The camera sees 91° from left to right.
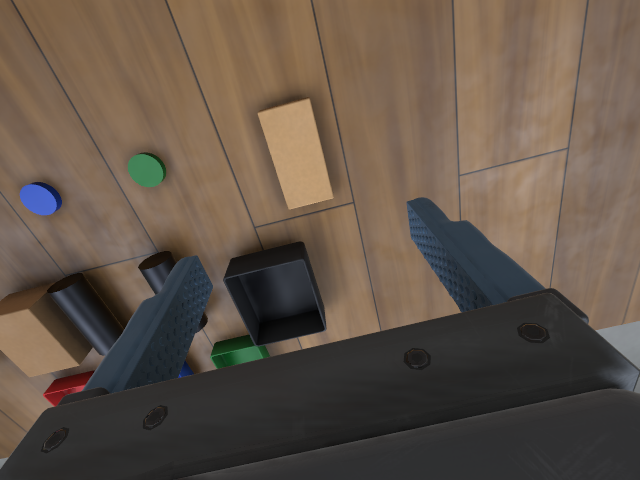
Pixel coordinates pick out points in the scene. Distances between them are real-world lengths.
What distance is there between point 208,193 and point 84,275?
0.744 ft

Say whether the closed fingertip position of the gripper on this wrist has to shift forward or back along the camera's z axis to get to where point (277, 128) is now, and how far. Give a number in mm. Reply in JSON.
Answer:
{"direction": "forward", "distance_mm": 202}

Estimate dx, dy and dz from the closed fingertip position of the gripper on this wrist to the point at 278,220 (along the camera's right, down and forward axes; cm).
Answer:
(-4.9, -2.9, 27.4)

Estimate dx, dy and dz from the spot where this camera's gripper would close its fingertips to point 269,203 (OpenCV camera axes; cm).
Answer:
(-5.9, -5.1, 26.2)

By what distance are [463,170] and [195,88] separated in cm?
33.8

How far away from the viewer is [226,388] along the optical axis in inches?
2.43

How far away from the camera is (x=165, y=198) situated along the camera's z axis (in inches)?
15.87

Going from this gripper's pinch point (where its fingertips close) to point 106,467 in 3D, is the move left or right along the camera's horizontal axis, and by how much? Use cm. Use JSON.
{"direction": "left", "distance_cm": 2.9}

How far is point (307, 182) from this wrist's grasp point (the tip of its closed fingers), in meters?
0.244

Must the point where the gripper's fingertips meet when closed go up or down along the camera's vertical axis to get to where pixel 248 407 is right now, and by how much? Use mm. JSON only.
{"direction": "down", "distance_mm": 27}

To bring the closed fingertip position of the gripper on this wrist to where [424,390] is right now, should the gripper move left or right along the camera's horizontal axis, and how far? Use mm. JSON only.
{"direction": "right", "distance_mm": 24}

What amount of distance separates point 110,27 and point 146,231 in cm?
22.9

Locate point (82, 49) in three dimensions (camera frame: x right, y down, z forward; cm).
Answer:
(-24.4, -19.6, 32.4)

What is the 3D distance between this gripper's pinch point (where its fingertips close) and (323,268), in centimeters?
31.8

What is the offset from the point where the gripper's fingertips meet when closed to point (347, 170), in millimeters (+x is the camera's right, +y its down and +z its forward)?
(42, -91, 247)

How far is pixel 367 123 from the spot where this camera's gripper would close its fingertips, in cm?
27.1

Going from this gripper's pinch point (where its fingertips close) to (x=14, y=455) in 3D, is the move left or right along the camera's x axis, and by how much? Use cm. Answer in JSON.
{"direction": "left", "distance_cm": 5.1}

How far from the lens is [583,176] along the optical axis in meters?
0.423

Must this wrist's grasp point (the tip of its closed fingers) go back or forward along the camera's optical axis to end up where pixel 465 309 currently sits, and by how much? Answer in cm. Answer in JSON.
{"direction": "back", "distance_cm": 5.3}

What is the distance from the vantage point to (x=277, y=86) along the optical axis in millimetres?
350
